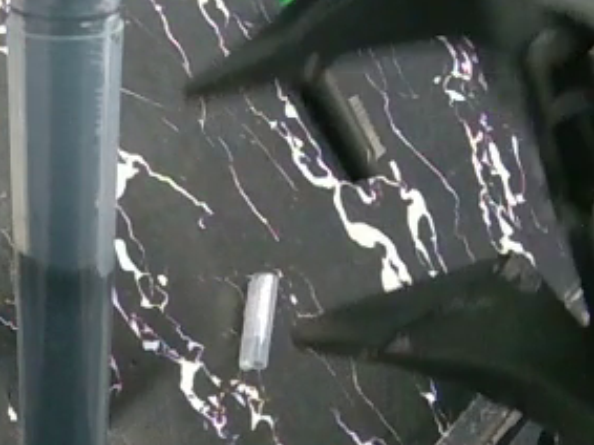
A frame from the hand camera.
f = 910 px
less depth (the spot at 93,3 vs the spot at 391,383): the spot at 93,3
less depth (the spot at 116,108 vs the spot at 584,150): the spot at 116,108
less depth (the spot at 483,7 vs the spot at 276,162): the spot at 483,7
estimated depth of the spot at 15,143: 8.1 cm
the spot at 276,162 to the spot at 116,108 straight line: 35.2 cm
